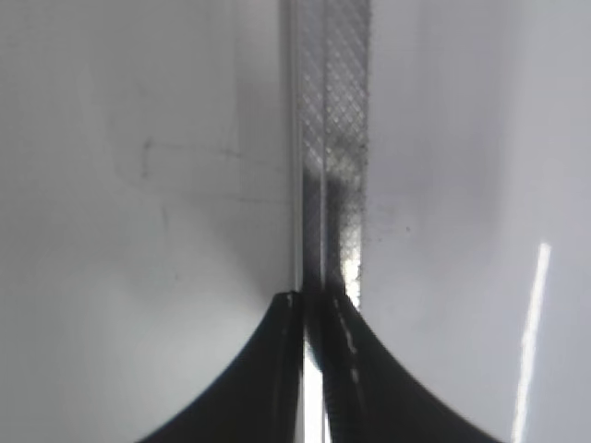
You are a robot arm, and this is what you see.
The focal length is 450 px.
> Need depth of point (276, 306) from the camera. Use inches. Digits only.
4.2
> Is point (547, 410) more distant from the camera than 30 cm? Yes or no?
no
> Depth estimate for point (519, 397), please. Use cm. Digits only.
14.1
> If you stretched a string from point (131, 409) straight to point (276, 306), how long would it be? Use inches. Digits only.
2.2
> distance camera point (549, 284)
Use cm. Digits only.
13.1
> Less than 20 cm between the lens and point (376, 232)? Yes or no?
yes
